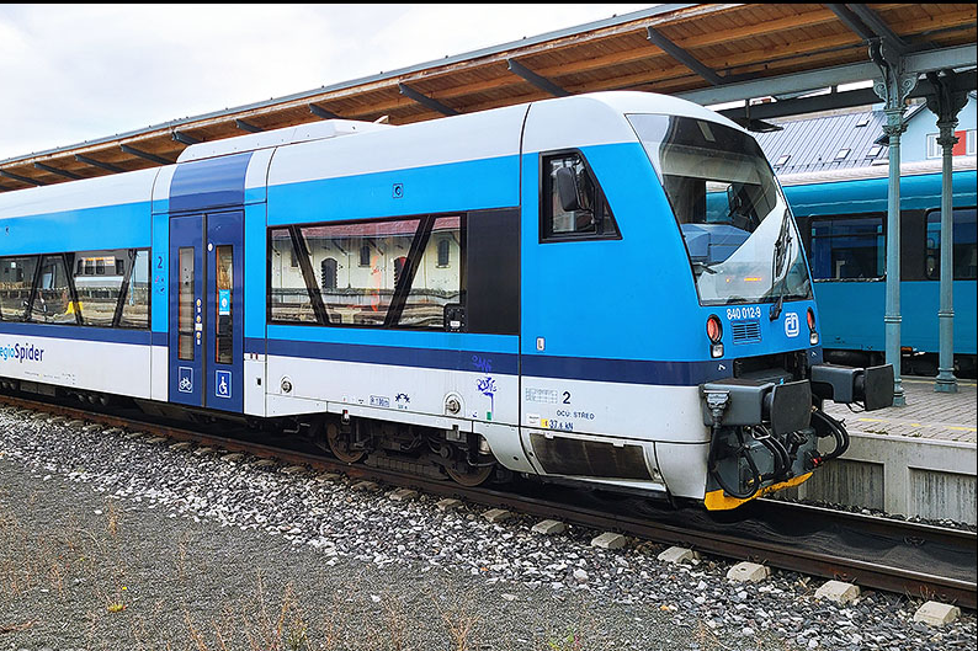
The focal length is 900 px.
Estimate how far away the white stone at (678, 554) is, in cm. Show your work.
Edges: (658, 555), (698, 562)
Real size ≈ 28.8 cm
Apparent size = √((698 - 658)² + (562 - 555)²) = 41 px
Distance = focal length × real size / apparent size = 900 × 28.8 / 41 = 632.2 cm
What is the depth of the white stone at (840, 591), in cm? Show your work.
Edges: (817, 588), (857, 598)
Real size ≈ 26.0 cm
Apparent size = √((857 - 817)² + (598 - 588)²) = 41 px
Distance = focal length × real size / apparent size = 900 × 26.0 / 41 = 570.7 cm
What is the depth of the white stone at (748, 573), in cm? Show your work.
Edges: (726, 573), (769, 573)
Real size ≈ 28.7 cm
Apparent size = 769 - 726 = 43 px
Distance = focal length × real size / apparent size = 900 × 28.7 / 43 = 600.7 cm
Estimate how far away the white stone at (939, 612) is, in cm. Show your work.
Edges: (917, 610), (957, 619)
Real size ≈ 24.5 cm
Apparent size = √((957 - 917)² + (619 - 610)²) = 41 px
Distance = focal length × real size / apparent size = 900 × 24.5 / 41 = 537.8 cm
